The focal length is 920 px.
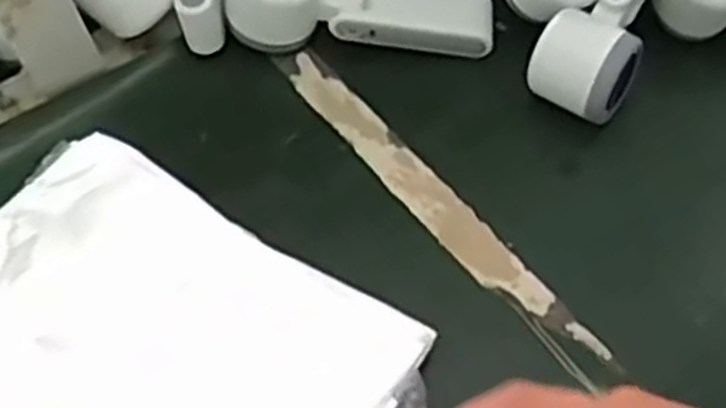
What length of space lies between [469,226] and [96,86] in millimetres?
250

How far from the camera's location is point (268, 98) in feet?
1.951

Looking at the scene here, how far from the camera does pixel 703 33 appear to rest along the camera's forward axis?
0.584m

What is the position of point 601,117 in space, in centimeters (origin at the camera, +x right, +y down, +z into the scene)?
(14.6, -5.3, 55.1)

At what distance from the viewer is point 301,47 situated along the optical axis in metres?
0.607

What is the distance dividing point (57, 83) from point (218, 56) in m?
0.095

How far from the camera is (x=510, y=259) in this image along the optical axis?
20.71 inches

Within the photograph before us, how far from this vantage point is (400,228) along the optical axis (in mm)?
545

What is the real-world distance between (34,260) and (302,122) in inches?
6.93

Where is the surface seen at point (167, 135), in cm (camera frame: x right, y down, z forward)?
(-11.4, -4.1, 57.8)

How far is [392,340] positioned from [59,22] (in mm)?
267

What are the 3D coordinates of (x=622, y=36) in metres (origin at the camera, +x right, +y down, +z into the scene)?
(0.156, -0.101, 0.538)

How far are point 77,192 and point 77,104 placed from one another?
0.384 ft

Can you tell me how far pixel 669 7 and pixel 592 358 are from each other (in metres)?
0.242

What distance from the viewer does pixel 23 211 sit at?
49.1 centimetres

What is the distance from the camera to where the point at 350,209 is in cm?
55.4

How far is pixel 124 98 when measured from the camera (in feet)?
1.950

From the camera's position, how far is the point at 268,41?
0.600 metres
